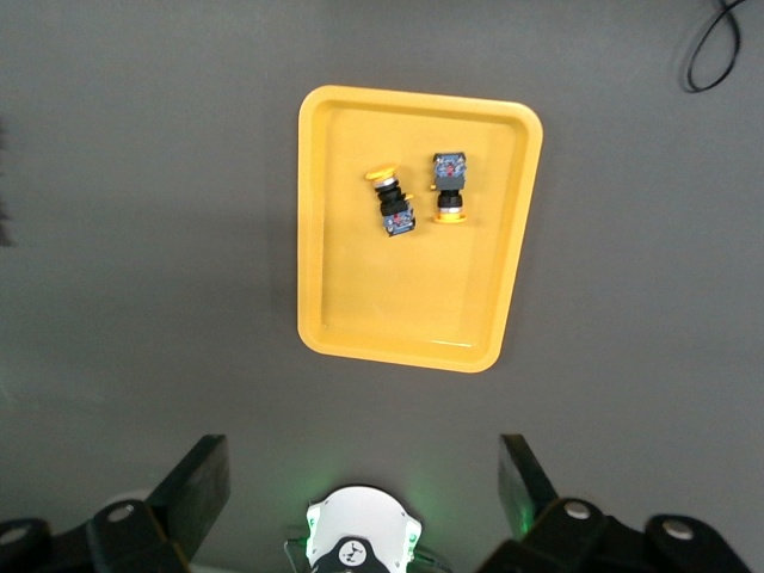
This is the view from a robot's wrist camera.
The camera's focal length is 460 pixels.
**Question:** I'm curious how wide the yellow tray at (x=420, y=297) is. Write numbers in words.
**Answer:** twenty-seven centimetres

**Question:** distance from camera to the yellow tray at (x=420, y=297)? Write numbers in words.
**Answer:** sixty-one centimetres

